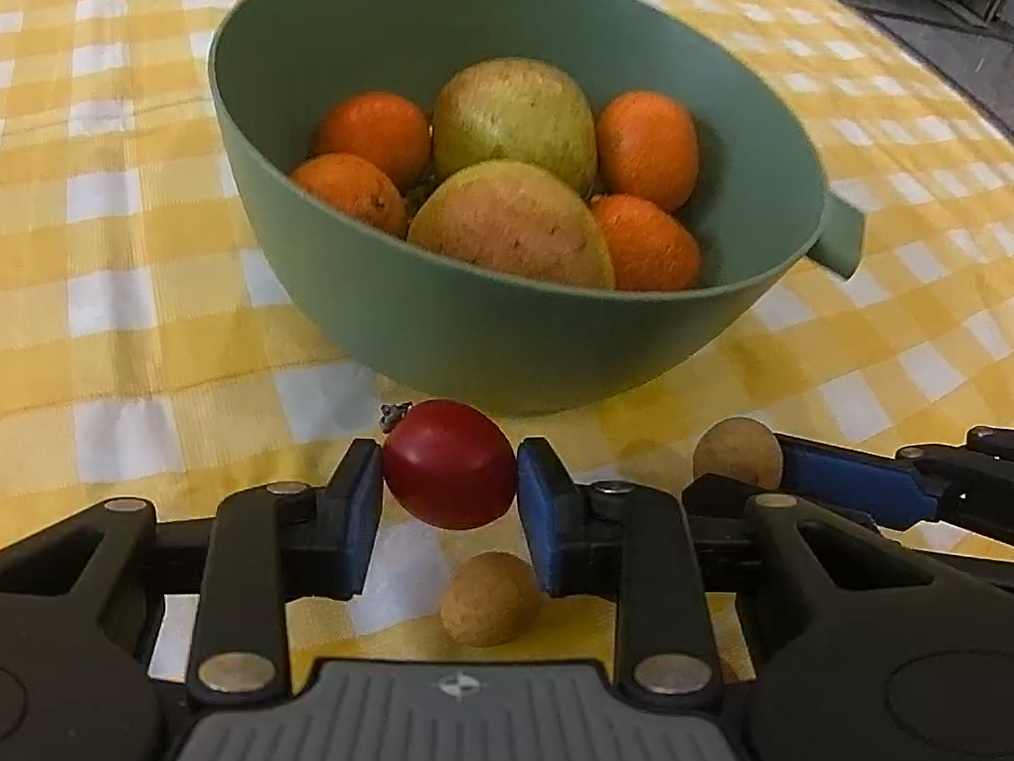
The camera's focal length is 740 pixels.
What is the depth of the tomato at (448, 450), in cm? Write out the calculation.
True span ≈ 2.8 cm
Edges: (448, 400), (448, 529)
Span in the image = 529 − 400 = 129 px
Distance from the camera = focal length × true span ÷ span in the image = 740 × 2.8 ÷ 129 = 16.1 cm
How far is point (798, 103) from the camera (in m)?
0.444
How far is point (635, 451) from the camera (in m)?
0.228
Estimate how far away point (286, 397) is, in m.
0.217
